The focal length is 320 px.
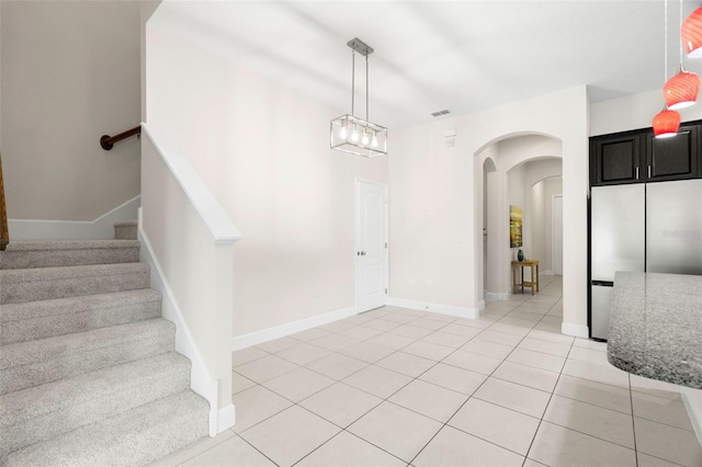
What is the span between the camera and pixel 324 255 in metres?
4.48

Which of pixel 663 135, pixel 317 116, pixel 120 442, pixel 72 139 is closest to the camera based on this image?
pixel 120 442

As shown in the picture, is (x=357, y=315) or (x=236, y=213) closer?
(x=236, y=213)

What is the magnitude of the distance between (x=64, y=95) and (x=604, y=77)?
6.08m

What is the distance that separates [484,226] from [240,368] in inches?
210

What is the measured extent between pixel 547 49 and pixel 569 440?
11.1ft

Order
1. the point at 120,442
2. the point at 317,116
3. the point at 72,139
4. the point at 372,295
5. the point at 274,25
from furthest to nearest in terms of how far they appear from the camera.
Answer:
1. the point at 372,295
2. the point at 317,116
3. the point at 72,139
4. the point at 274,25
5. the point at 120,442

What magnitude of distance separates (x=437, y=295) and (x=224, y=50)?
14.3 ft

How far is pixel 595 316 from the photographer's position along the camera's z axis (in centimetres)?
376

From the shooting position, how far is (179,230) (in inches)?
94.2

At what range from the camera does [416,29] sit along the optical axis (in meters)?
2.83

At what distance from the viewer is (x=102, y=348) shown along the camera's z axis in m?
2.00

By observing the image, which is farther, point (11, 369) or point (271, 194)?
point (271, 194)

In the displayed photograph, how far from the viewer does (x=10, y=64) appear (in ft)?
10.2

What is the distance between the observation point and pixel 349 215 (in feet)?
16.1

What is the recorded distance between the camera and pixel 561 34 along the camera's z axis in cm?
291

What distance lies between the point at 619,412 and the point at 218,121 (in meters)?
4.29

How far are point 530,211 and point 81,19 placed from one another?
9.21m

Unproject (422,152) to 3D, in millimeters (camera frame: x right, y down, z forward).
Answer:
(1205, -1352, 5301)

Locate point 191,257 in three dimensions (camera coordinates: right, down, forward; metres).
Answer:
(-1.13, 0.17, 2.24)

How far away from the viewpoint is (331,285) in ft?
15.1

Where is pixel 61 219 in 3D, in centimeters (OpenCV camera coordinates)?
(-315, -15, 344)

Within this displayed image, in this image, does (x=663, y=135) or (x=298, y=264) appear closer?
(x=663, y=135)
